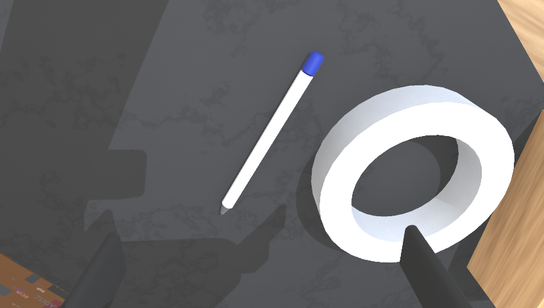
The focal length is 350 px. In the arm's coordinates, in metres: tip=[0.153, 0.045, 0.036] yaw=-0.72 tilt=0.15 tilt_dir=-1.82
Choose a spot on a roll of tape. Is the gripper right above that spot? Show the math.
Roll of tape: at (393, 127)
Where the gripper would land: (251, 139)
Error right in the image ≈ 0.070 m
Error up in the image ≈ 0.016 m
Image right, in the arm's axes = (cos(yaw), sin(yaw)) = (cos(-0.72), sin(-0.72)) = (0.752, -0.659)
Image up, in the arm's axes = (-sin(yaw), cos(yaw)) = (0.659, 0.752)
Move = error right × image right + error up × image up = 0.070 × (0.752, -0.659) + 0.016 × (0.659, 0.752) = (0.063, -0.034) m
New position = tip + move = (0.153, 0.045) + (0.063, -0.034) = (0.216, 0.011) m
Distance to move = √(0.063² + (-0.034)²) = 0.072 m
Lined up (within 0.02 m)? 0.072 ≥ 0.02, so no
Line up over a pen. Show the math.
Pen: at (273, 129)
Where the gripper would land: (251, 139)
Error right in the image ≈ 0.011 m
Error up in the image ≈ 0.009 m
Image right, in the arm's axes = (cos(yaw), sin(yaw)) = (cos(-0.72), sin(-0.72)) = (0.752, -0.659)
Image up, in the arm's axes = (-sin(yaw), cos(yaw)) = (0.659, 0.752)
Move = error right × image right + error up × image up = 0.011 × (0.752, -0.659) + 0.009 × (0.659, 0.752) = (0.014, 0.000) m
New position = tip + move = (0.153, 0.045) + (0.014, 0.000) = (0.167, 0.045) m
Distance to move = √(0.014² + 0.000²) = 0.014 m
Lined up before moving (within 0.02 m)? 0.014 < 0.02, so yes
